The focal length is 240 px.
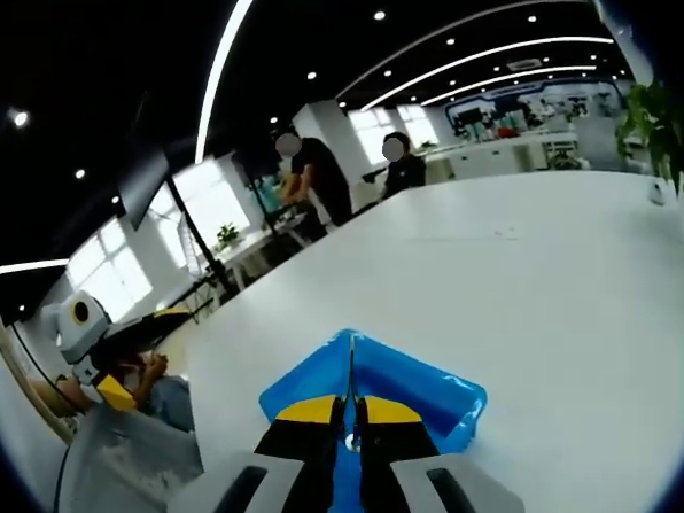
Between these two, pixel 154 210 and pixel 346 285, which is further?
pixel 154 210

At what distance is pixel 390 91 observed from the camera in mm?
4117

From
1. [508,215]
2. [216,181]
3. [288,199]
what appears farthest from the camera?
[216,181]

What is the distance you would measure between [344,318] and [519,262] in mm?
288

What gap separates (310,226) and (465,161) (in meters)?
1.784

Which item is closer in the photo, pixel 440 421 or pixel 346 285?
pixel 440 421

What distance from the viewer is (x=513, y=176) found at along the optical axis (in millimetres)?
703

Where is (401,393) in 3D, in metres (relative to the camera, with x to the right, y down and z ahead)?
(0.055, 0.126, 0.194)

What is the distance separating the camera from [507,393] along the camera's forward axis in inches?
5.73

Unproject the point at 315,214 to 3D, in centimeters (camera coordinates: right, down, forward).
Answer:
(-29.2, -46.2, 259.3)

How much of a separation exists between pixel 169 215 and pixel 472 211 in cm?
420.9

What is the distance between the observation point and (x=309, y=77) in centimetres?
280.8

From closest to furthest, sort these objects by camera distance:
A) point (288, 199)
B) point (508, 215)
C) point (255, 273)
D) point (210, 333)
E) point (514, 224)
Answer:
point (514, 224)
point (508, 215)
point (210, 333)
point (288, 199)
point (255, 273)

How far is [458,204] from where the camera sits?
0.646 metres

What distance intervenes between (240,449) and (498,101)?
18.552 ft

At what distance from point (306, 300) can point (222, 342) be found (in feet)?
0.743

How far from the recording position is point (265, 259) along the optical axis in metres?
2.746

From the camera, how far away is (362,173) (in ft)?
12.708

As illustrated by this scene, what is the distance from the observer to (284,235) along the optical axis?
231.4 centimetres

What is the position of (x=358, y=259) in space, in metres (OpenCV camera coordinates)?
(0.039, 0.008, 0.573)

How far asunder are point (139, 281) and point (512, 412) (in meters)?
4.461

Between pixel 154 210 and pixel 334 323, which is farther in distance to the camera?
pixel 154 210

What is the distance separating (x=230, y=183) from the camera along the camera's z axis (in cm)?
384.9
